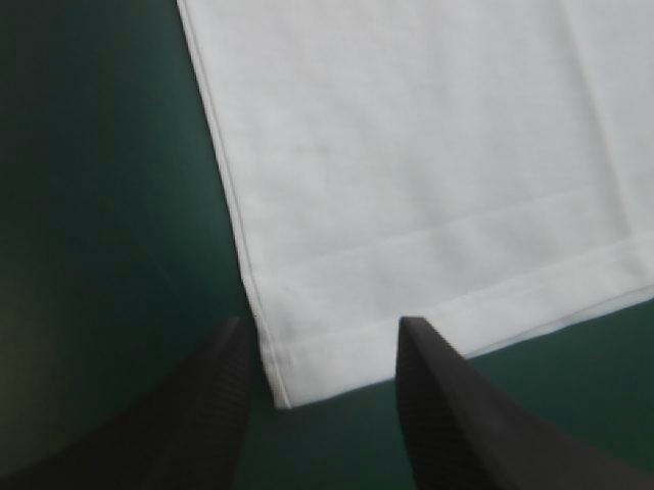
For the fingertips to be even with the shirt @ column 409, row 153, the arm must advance 95 mm.
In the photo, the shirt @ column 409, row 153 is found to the right of the gripper.
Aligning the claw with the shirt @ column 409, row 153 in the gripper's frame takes 33 mm to the right and 26 mm up.
